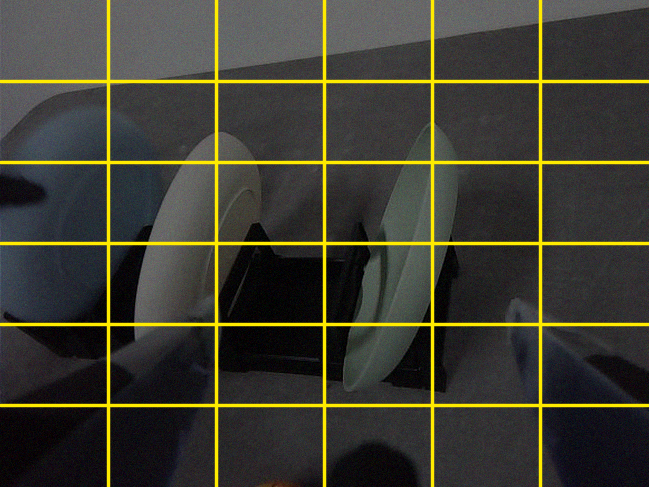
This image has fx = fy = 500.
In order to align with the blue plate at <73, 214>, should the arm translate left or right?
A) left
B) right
A
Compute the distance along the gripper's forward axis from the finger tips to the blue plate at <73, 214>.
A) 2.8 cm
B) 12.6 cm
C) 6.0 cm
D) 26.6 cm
D
